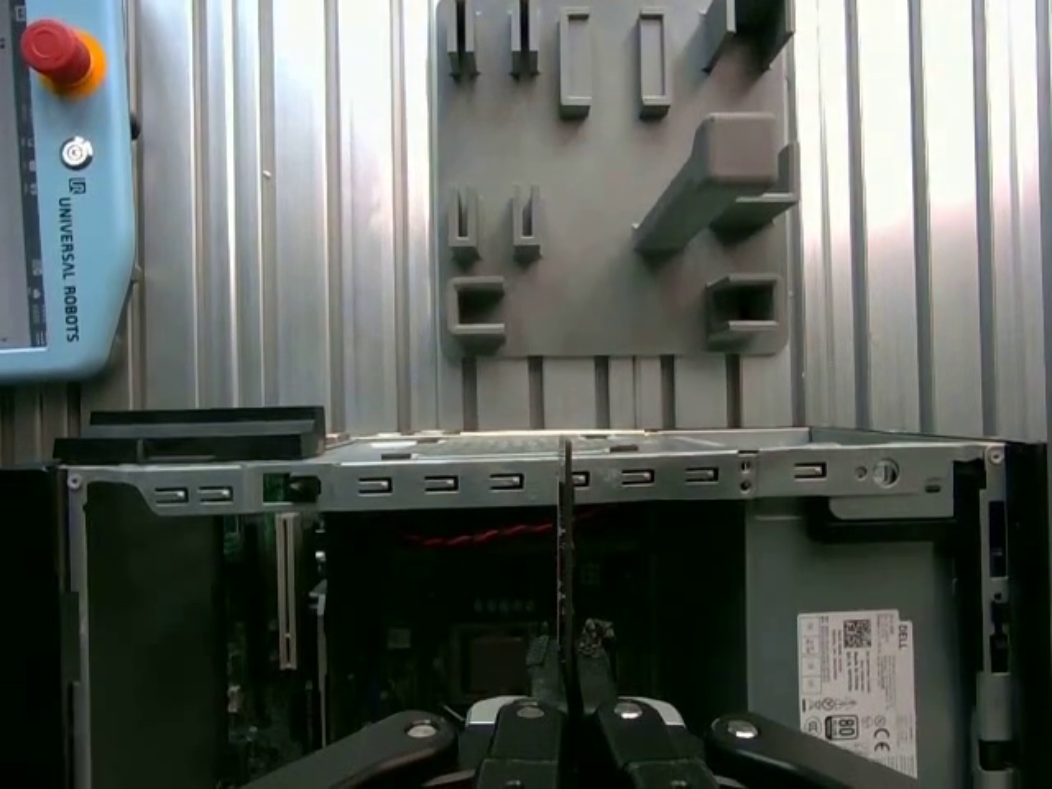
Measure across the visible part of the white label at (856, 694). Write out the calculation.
Real span ≈ 4.2 cm
Opposite edges: (799, 696), (912, 693)
Span in the image = √((912 - 799)² + (696 - 693)²) = 113 px
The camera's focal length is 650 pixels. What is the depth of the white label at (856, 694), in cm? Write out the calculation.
Distance = focal length · real span / span in the image = 650 · 4.2 / 113 = 24.2 cm
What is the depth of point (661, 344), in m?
0.386
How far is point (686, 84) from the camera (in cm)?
38.6
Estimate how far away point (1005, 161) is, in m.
0.396
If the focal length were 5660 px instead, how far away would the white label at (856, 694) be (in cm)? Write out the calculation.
Distance = focal length · real span / span in the image = 5660 · 4.2 / 113 = 210.4 cm
